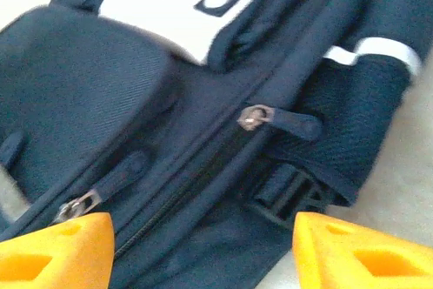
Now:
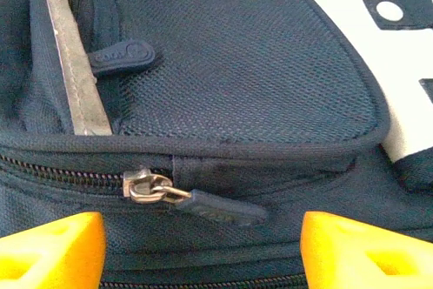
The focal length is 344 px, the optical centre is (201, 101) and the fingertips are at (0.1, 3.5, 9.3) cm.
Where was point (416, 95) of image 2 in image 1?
[194, 16]
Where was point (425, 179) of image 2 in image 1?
[220, 59]
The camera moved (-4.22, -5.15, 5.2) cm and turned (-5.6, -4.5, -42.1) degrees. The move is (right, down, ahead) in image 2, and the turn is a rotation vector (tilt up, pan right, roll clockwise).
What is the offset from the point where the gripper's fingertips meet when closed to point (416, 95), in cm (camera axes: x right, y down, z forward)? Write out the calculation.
In image 1: (194, 16)
Lens distortion: small
With the camera's turn undone = (194, 16) rotated by (5.6, 4.5, 42.1) degrees = (292, 9)
Parallax in x = 292 - 416 = -124 px
Pixels from centre = 292 - 201 = 91 px
Depth = (focal length * move right - pixels from centre * move ahead) / parallax = (344 * (-4.22) - 91 * 5.2) / (-124) = (-1451.68 - 473.2) / (-124) = -1924.88 / (-124) = 15.5 cm
Right of the camera = (x - centre x) * depth / focal length = (416 - 201) * 15.5 / 344 = 9.7 cm
Down from the camera = (y - centre y) * depth / focal length = (95 - 101) * 15.5 / 344 = -0.3 cm
From the fingertips = (right, down, depth) - fingertips = (9.7, -0.3, 15.5) - (0.1, 3.5, 9.3) = (9.6, -3.8, 6.2) cm
Would closing now pinch that exact spot? no
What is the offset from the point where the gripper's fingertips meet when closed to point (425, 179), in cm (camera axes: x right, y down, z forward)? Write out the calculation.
In image 1: (220, 59)
Lens distortion: small
With the camera's turn undone = (220, 59) rotated by (5.6, 4.5, 42.1) degrees = (281, 61)
Parallax in x = 281 - 425 = -144 px
Pixels from centre = 281 - 201 = 80 px
Depth = (focal length * move right - pixels from centre * move ahead) / parallax = (344 * (-4.22) - 80 * 5.2) / (-144) = (-1451.68 - 416) / (-144) = -1867.68 / (-144) = 13.0 cm
Right of the camera = (x - centre x) * depth / focal length = (425 - 201) * 13.0 / 344 = 8.5 cm
Down from the camera = (y - centre y) * depth / focal length = (179 - 101) * 13.0 / 344 = 2.9 cm
From the fingertips = (right, down, depth) - fingertips = (8.5, 2.9, 13.0) - (0.1, 3.5, 9.3) = (8.4, -0.6, 3.7) cm
Would closing now pinch that exact spot? no
